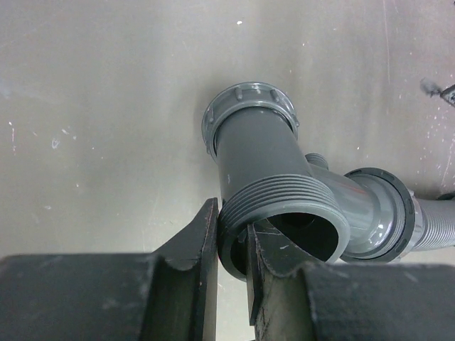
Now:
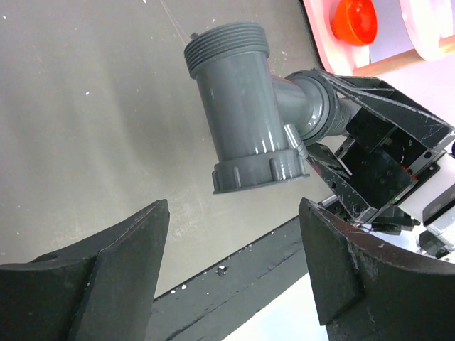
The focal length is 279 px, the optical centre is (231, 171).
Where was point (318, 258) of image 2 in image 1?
on the gripper
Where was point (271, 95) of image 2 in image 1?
moved
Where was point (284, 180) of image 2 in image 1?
moved
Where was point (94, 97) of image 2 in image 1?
[245, 32]
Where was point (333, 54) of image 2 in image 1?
out of view
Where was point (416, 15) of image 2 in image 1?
out of view
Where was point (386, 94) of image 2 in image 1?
moved
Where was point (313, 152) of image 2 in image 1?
moved
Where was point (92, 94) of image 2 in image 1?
[245, 25]
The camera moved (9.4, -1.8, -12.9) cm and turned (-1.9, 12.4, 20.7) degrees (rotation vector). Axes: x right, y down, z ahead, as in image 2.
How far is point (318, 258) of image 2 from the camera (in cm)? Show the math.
Same point in image 1: it moves with the camera, so can't triangulate
Depth by eye ~ 11.3 cm
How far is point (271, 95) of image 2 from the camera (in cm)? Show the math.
Same point in image 1: it moved, so can't triangulate
Depth by eye ~ 18.2 cm
